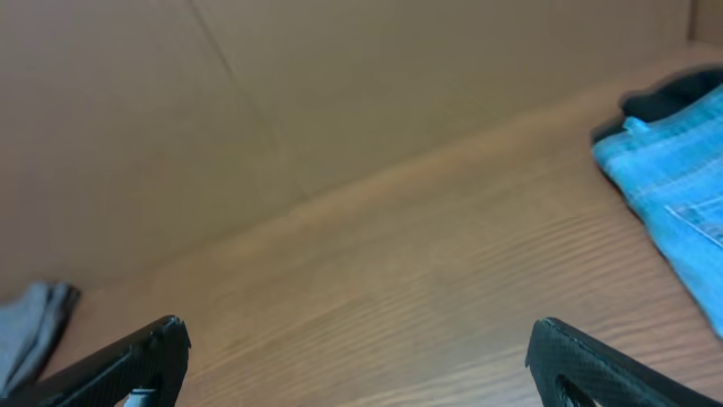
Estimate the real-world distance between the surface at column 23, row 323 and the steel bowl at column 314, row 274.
I don't see a steel bowl.
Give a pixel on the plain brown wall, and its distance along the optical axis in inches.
column 338, row 92, 21.8 inches
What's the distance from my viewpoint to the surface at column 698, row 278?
12.0 inches from the camera.
